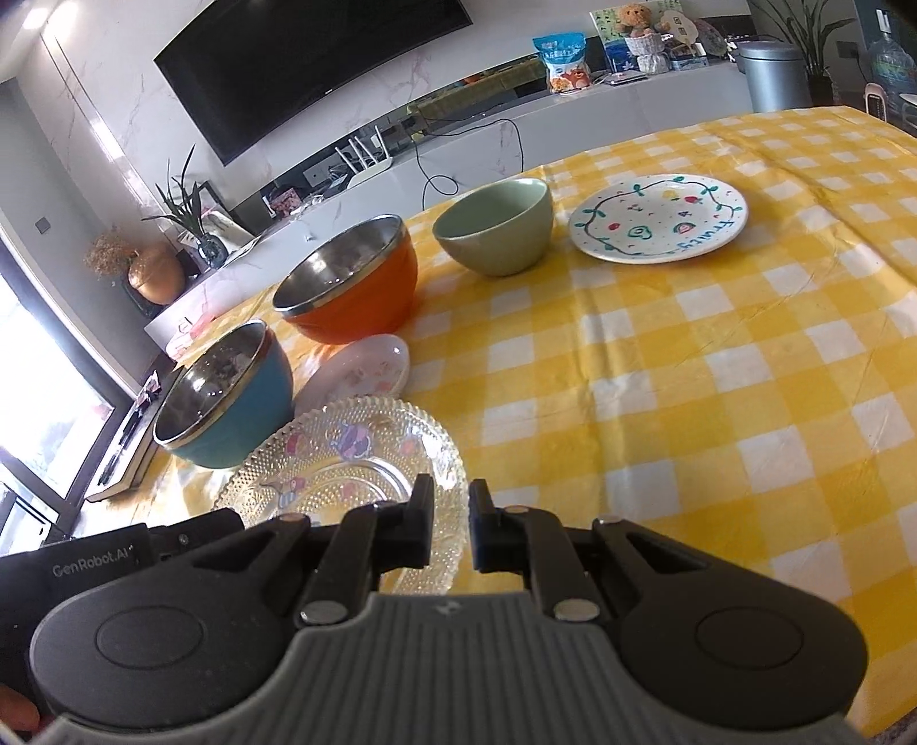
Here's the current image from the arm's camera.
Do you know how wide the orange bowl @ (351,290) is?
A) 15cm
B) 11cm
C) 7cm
B
